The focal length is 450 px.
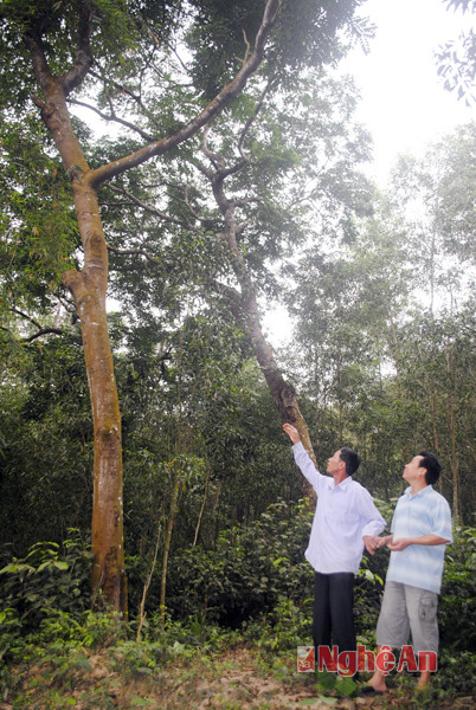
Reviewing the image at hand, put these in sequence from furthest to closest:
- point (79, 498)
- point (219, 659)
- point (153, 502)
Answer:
point (79, 498) > point (153, 502) > point (219, 659)

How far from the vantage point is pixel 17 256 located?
5.37 metres

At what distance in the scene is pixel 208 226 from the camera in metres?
11.1

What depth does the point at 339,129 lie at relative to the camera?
12391 mm

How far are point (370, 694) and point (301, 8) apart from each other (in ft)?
26.6

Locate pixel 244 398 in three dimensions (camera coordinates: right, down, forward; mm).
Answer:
(93, 616, 6355)

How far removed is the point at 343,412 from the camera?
41.2ft

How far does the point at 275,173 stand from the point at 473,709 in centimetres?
1017

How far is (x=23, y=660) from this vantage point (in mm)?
3115

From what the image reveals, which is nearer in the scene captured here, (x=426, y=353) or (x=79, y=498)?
(x=79, y=498)

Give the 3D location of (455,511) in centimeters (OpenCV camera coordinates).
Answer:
(467, 337, 959)

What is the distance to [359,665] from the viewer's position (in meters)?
3.08

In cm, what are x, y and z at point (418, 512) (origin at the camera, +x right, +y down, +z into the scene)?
(109, 95, 268)

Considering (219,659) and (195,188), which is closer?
(219,659)

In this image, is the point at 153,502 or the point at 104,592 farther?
the point at 153,502

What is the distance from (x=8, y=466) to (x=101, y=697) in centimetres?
538

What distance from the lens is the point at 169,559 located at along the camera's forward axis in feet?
19.4

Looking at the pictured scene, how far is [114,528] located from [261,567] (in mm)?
2251

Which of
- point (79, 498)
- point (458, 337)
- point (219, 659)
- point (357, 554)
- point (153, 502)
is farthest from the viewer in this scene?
point (458, 337)

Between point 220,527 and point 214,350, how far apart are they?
7.36 meters

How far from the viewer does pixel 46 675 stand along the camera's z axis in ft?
9.39

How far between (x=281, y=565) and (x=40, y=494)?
3872 mm

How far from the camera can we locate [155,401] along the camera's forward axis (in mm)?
5789
